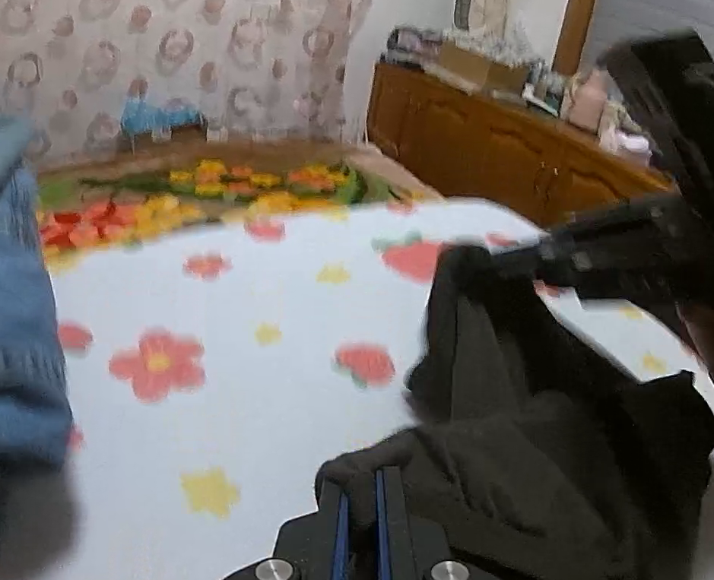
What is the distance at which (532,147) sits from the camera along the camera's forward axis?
148.8 cm

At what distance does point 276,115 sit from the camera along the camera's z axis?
6.471ft

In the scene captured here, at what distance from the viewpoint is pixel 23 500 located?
151 mm

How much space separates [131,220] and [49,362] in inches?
33.59

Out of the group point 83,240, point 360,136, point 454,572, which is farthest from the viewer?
point 360,136

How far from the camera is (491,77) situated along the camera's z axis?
1.652 m

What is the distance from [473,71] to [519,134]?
1.232ft

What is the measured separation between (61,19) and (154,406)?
1842 mm

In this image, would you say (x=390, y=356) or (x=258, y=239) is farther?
(x=258, y=239)

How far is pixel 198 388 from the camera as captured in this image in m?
0.228

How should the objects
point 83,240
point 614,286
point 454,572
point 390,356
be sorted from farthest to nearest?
point 83,240
point 390,356
point 614,286
point 454,572

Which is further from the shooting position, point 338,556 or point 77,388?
point 77,388

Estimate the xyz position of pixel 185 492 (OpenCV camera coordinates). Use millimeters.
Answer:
(-73, 83, 177)

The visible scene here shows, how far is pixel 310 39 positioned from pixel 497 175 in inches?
39.21

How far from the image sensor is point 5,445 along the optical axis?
114 millimetres

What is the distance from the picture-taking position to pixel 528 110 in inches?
62.90

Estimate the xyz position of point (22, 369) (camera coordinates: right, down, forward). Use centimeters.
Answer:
(-11.6, 2.2, 13.2)

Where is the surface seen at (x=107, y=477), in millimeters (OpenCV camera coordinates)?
(-110, 77, 173)

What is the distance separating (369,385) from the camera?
0.823 ft

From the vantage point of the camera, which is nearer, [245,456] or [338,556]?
[338,556]

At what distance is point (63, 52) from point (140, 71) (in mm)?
335

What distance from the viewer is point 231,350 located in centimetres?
25.5

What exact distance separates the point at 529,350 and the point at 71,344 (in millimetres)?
247
